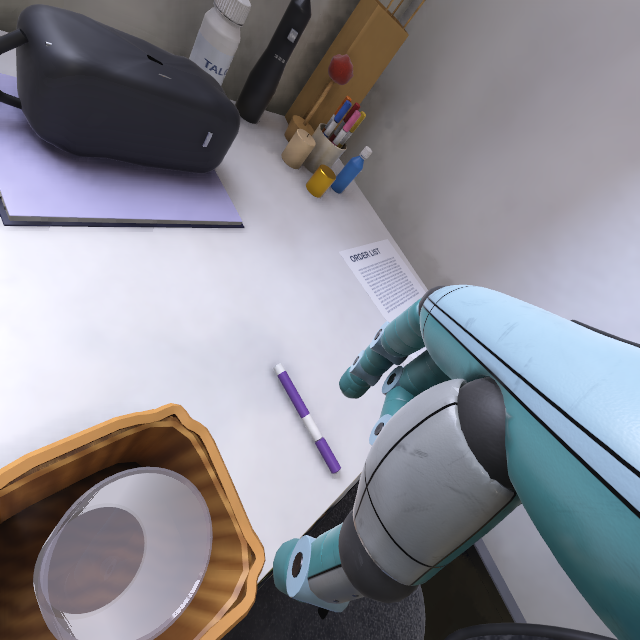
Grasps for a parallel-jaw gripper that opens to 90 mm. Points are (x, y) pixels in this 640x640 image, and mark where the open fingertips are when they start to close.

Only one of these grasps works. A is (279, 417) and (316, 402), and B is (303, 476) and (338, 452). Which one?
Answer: A

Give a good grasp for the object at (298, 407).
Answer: [[293, 423], [312, 411]]

